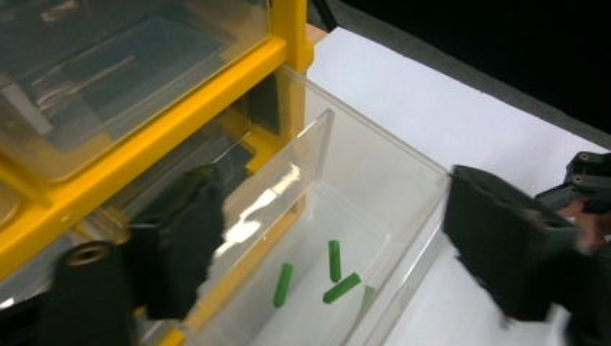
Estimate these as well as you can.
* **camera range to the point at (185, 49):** 121 mm.
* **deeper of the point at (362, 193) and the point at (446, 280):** The point at (446, 280).
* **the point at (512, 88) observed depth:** 1311 mm.
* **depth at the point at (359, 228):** 205 mm.
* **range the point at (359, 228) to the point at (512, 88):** 1442 mm.
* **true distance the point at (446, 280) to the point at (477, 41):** 1298 mm.
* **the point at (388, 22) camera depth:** 1457 mm.
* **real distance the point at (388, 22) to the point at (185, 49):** 1551 mm.
